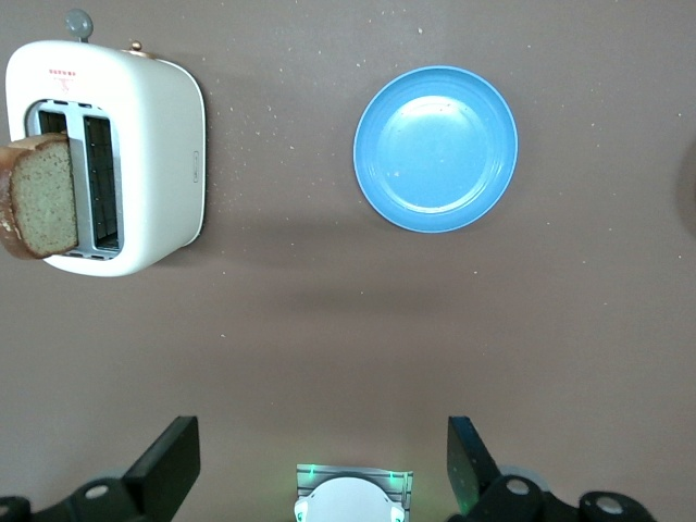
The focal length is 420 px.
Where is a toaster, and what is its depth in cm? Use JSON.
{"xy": [128, 109], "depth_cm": 38.2}
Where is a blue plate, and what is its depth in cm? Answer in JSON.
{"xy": [436, 136], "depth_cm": 52.3}
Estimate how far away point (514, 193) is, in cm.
54.9
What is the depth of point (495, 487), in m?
0.105
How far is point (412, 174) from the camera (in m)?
0.539
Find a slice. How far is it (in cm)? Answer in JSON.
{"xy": [37, 195], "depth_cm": 36.4}
